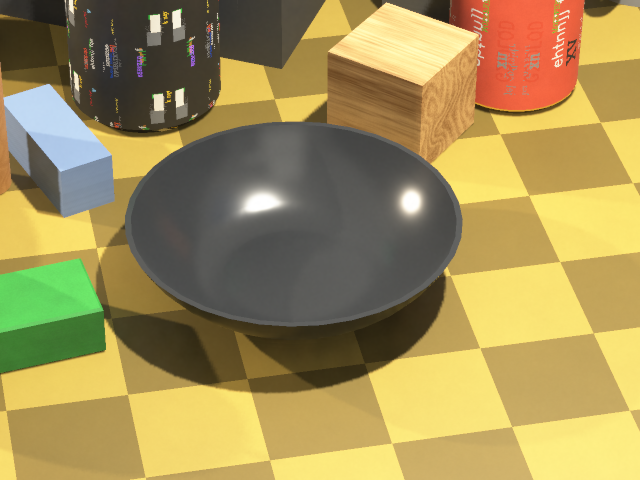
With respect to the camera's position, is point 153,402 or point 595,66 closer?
point 153,402

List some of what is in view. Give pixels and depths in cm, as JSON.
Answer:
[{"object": "bowl", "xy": [293, 228], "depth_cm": 118.1}, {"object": "block", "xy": [58, 151], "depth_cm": 118.9}]

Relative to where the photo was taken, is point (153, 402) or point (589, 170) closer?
point (153, 402)

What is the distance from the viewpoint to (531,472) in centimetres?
104.4

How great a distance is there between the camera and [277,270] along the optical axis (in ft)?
3.785

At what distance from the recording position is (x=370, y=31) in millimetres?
1229

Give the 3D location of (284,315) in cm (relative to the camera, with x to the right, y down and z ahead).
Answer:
(-1.8, 3.7, 112.5)

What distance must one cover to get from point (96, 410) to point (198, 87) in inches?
9.42

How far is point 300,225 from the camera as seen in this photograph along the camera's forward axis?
3.881 feet

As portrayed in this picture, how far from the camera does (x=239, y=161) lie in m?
1.190

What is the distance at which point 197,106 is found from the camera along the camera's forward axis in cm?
125.2

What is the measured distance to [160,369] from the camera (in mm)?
1099

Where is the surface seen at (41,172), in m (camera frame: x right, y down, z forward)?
(-0.147, -0.036, 1.203)

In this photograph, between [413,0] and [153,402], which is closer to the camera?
[153,402]

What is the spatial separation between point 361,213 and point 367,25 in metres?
0.115

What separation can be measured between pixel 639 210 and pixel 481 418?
187 mm

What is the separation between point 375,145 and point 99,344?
0.186m

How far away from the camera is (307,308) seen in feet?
3.707
